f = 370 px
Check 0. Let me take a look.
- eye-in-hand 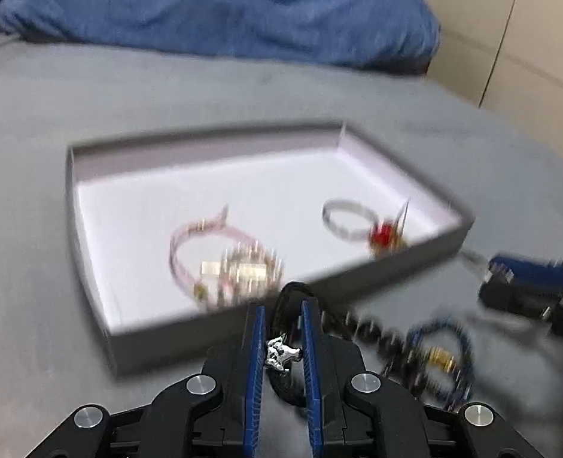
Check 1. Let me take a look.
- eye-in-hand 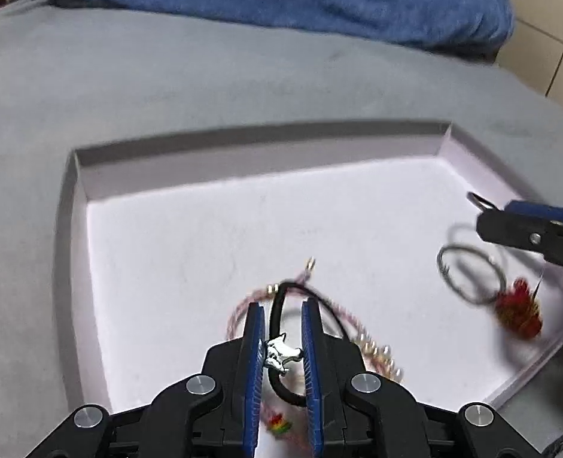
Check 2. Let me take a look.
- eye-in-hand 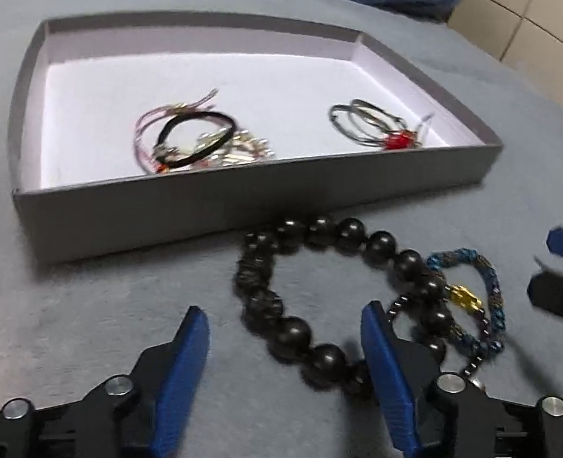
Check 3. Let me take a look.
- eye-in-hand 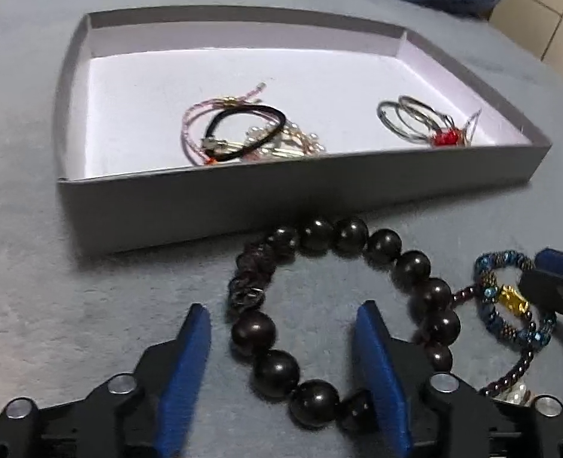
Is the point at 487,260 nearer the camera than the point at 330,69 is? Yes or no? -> Yes.
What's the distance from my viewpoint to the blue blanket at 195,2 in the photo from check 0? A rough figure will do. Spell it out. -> Seventy-eight centimetres.
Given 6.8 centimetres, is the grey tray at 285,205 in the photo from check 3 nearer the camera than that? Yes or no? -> No.
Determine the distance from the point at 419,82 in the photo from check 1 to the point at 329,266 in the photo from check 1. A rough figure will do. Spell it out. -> Forty-five centimetres.
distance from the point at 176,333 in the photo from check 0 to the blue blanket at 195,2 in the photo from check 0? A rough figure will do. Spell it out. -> Eighty-nine centimetres.
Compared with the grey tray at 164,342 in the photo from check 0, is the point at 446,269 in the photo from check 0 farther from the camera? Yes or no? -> Yes.
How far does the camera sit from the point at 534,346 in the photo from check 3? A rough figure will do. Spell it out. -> Thirteen centimetres.
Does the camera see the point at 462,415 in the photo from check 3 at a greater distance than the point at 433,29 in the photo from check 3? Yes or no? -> No.
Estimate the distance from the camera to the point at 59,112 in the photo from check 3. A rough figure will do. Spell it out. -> Twelve centimetres.
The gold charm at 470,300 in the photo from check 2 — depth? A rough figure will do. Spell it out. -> Sixteen centimetres.
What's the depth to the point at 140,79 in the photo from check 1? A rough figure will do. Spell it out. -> Thirty-four centimetres.
